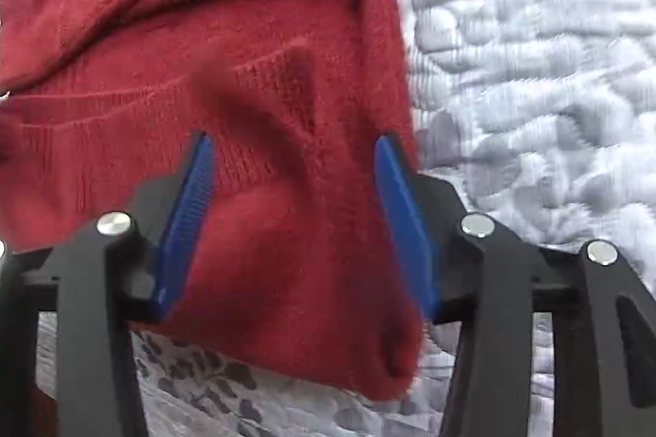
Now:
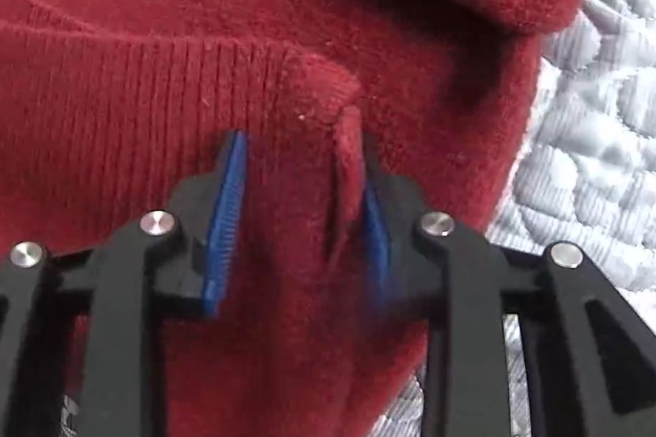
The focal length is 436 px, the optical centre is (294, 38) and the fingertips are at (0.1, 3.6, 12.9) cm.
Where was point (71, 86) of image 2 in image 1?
[160, 127]
